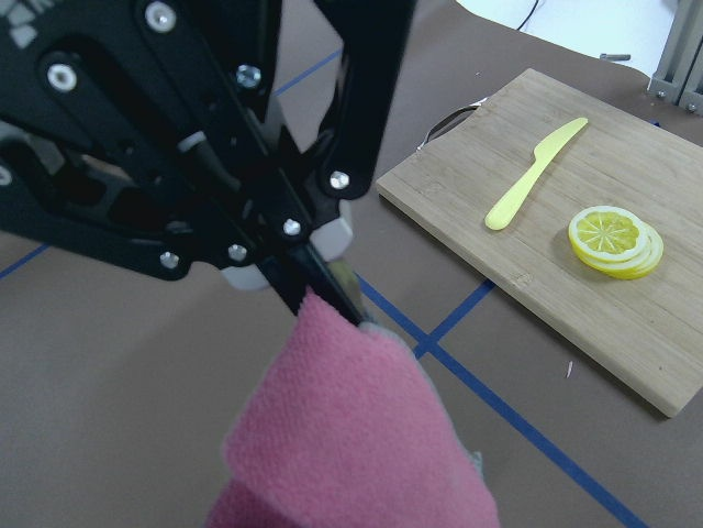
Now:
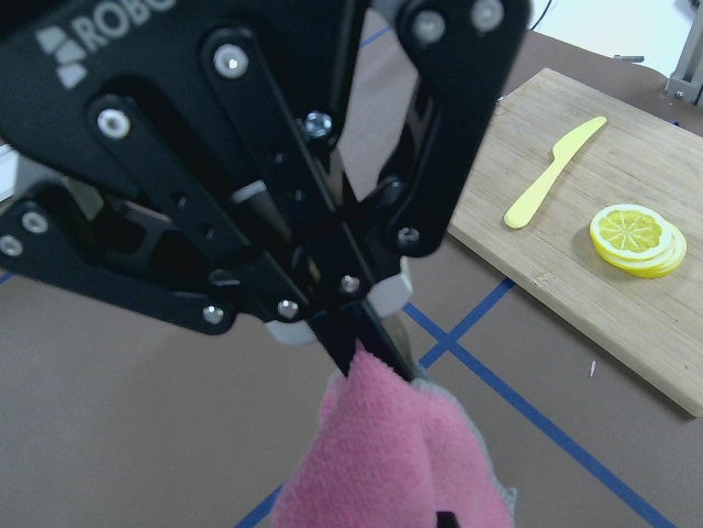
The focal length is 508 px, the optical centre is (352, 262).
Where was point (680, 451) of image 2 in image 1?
[653, 451]
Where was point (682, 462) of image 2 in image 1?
[655, 462]
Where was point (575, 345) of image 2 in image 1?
[552, 346]
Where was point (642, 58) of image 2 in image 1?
[628, 57]
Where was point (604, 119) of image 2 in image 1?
[586, 120]
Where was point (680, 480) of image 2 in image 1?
[652, 479]
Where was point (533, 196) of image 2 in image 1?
[513, 197]
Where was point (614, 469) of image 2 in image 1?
[588, 468]
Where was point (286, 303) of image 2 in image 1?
moved
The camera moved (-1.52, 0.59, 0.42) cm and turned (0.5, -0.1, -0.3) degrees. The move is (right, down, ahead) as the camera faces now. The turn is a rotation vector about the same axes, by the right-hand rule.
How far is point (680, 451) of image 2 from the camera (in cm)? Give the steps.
Same point in image 1: (653, 451)
Lens distortion: small
With the camera's turn undone = (653, 451) rotated by (-0.5, 0.1, 0.3) degrees = (654, 458)
Disparity in x = 654 − 680 = -26 px
Pixels from centre = 654 − 352 = 302 px
Depth = (focal length × move right − pixels from centre × move ahead) ÷ disparity = (508 × (-1.52) − 302 × 0.42) ÷ (-26) = (-772.16 − 126.84) ÷ (-26) = -899 ÷ (-26) = 34.6 cm
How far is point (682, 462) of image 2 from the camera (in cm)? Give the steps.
Same point in image 1: (655, 462)
Lens distortion: small
With the camera's turn undone = (655, 462) rotated by (-0.5, 0.1, 0.3) degrees = (656, 469)
Disparity in x = 656 − 682 = -26 px
Pixels from centre = 656 − 352 = 304 px
Depth = (focal length × move right − pixels from centre × move ahead) ÷ disparity = (508 × (-1.52) − 304 × 0.42) ÷ (-26) = (-772.16 − 127.68) ÷ (-26) = -899.84 ÷ (-26) = 34.6 cm
